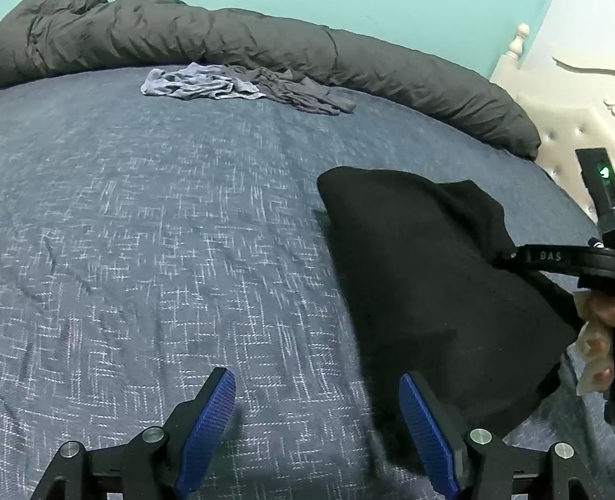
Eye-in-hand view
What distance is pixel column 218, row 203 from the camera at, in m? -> Approx. 0.278 metres.
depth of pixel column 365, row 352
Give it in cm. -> Approx. 21.1 centimetres.
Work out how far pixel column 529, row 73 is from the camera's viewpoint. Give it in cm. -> Approx. 92.5 centimetres.
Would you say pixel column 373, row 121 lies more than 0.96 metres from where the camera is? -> No.
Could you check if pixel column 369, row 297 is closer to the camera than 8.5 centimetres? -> No.
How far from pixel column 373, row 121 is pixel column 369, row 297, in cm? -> Approx. 56.9 centimetres.
